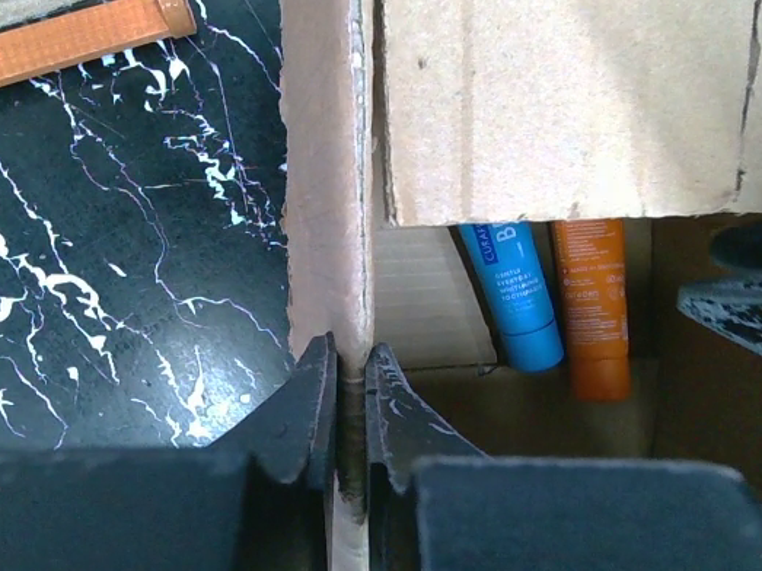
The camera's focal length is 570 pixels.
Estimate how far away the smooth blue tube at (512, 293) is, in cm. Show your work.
Physical size ≈ 3.0 cm
Edges: (488, 303), (544, 282)
Size in pixels = sqrt((544 - 488)^2 + (303 - 282)^2) = 60 px
Depth = focal length * physical size / size in pixels = 570 * 3.0 / 60 = 28.5 cm
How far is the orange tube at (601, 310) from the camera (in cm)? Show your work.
Physical size ≈ 3.0 cm
Edges: (563, 312), (625, 309)
Size in pixels = sqrt((625 - 563)^2 + (312 - 309)^2) = 62 px
Depth = focal length * physical size / size in pixels = 570 * 3.0 / 62 = 27.6 cm
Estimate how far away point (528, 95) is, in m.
0.12
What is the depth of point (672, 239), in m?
0.29
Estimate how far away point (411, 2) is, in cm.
11.9
